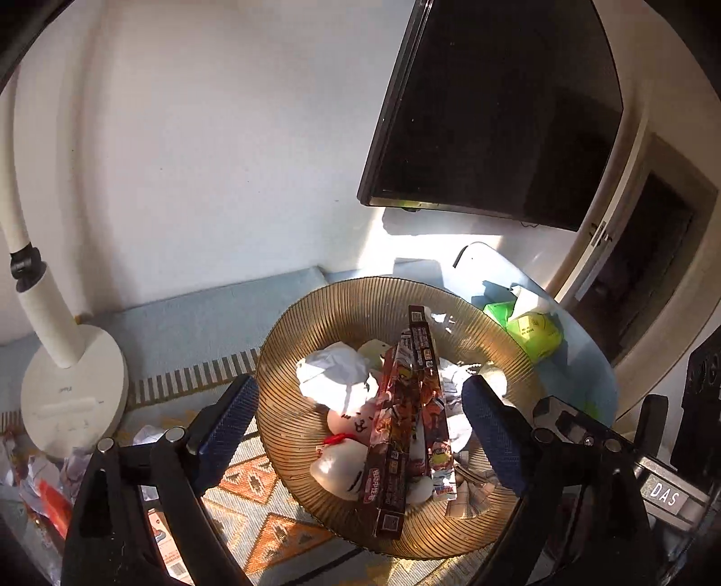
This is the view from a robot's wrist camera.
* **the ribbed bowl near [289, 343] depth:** 22.4cm
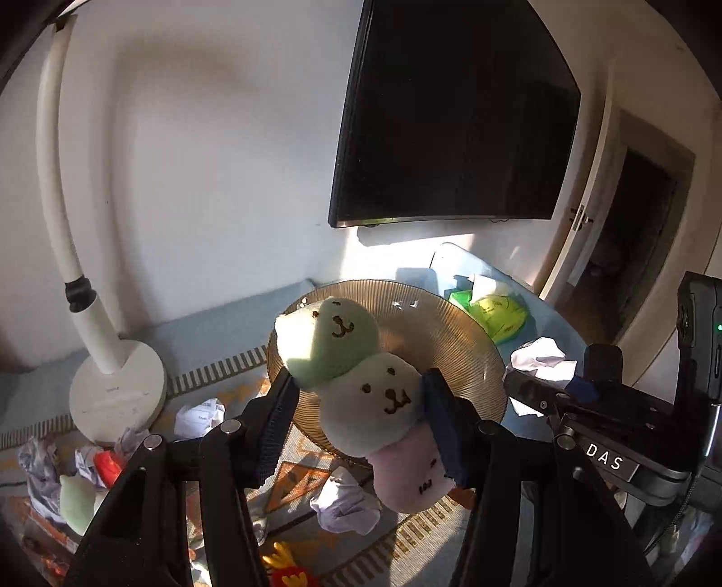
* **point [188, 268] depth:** 32.3cm
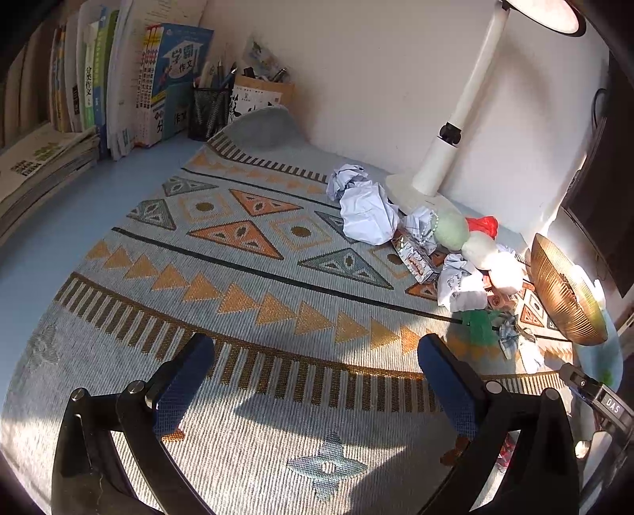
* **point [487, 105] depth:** 29.0cm
